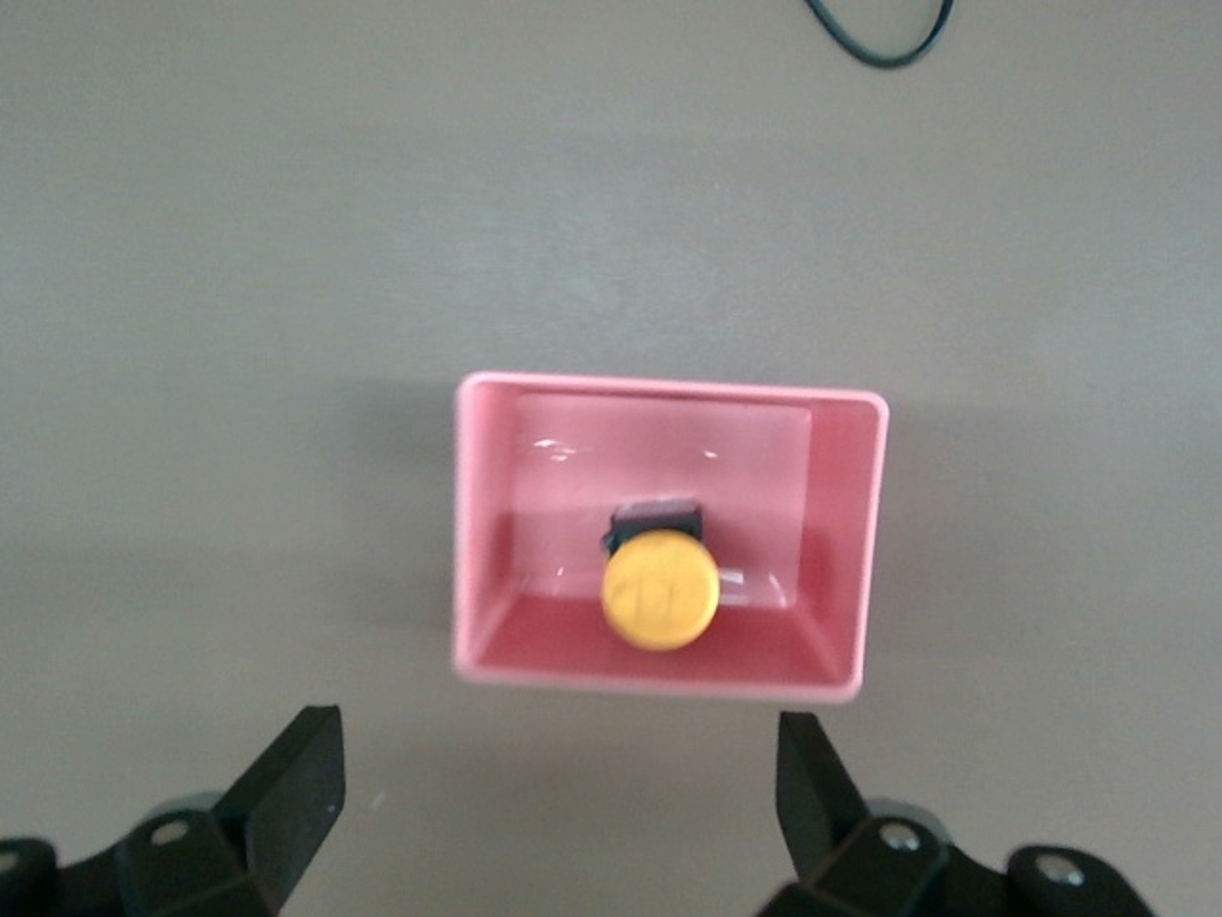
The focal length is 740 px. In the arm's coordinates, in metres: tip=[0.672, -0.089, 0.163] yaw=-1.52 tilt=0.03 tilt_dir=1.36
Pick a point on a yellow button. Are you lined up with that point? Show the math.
Yellow button: pixel (659, 591)
Going straight down, the gripper lands at: (598, 556)
Offset right in the picture: about 0.023 m
Offset up in the picture: about 0.008 m (as if seen from straight overhead; perspective puts the point's pixel below the landing spot)
Picture right, in the arm's axes = (cos(yaw), sin(yaw)) = (cos(-1.52), sin(-1.52)) = (0.051, -0.999)
Picture up, in the arm's axes = (-sin(yaw), cos(yaw)) = (0.999, 0.051)
Move = offset right * picture right + offset up * picture up = 0.023 * (0.051, -0.999) + 0.008 * (0.999, 0.051) = (0.009, -0.023) m
Target = tip + move = (0.672, -0.089) + (0.009, -0.023) = (0.681, -0.112) m
Length of the move = sqrt(0.009^2 + (-0.023)^2) = 0.025 m
Lined up (within 0.02 m)? 0.025 >= 0.02, so no
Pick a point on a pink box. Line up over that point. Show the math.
Pink box: pixel (774, 488)
Going straight down, the gripper lands at: (598, 556)
Offset right in the picture: about 0.077 m
Offset up in the picture: about 0.030 m
Picture right, in the arm's axes = (cos(yaw), sin(yaw)) = (cos(-1.52), sin(-1.52)) = (0.051, -0.999)
Picture up, in the arm's axes = (-sin(yaw), cos(yaw)) = (0.999, 0.051)
Move = offset right * picture right + offset up * picture up = 0.077 * (0.051, -0.999) + 0.030 * (0.999, 0.051) = (0.034, -0.075) m
Target = tip + move = (0.672, -0.089) + (0.034, -0.075) = (0.706, -0.164) m
Length of the move = sqrt(0.034^2 + (-0.075)^2) = 0.082 m
Already lined up (within 0.02 m)? 0.082 >= 0.02, so no
